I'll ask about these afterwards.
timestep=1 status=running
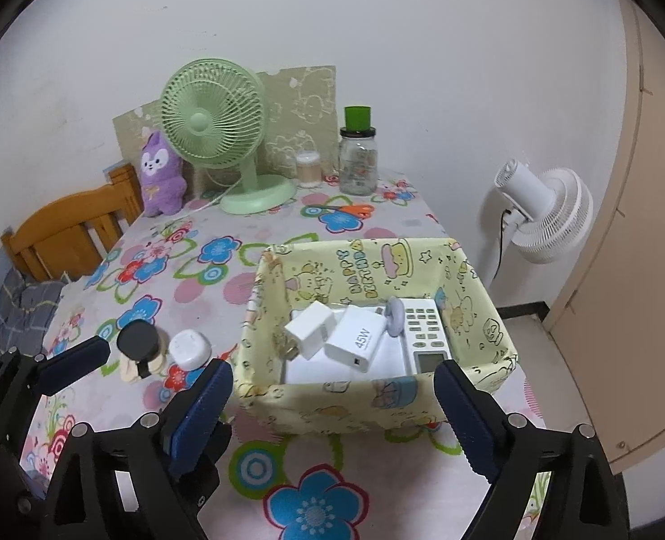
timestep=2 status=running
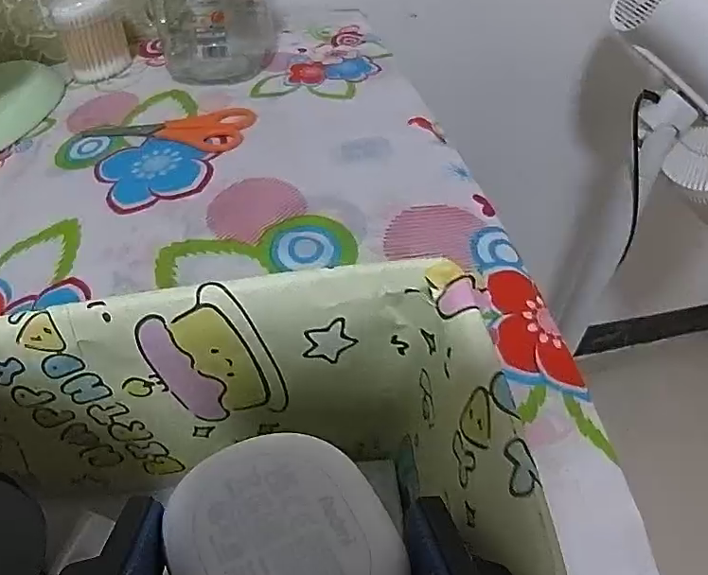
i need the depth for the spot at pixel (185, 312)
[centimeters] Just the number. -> 13.2
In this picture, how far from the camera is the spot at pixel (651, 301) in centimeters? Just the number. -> 105.5
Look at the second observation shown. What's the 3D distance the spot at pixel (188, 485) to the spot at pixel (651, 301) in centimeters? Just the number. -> 113.7
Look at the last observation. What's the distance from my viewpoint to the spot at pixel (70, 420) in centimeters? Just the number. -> 14.6
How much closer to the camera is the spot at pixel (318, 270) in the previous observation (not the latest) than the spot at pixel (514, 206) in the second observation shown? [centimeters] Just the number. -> 48.5
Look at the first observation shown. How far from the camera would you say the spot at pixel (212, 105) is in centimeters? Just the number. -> 35.3
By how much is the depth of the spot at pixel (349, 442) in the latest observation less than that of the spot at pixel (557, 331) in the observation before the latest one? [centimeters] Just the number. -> 82.1
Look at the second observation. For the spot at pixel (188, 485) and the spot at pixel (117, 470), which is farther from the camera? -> spot at pixel (117, 470)
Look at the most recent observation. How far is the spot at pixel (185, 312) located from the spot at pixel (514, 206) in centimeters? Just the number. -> 69.0
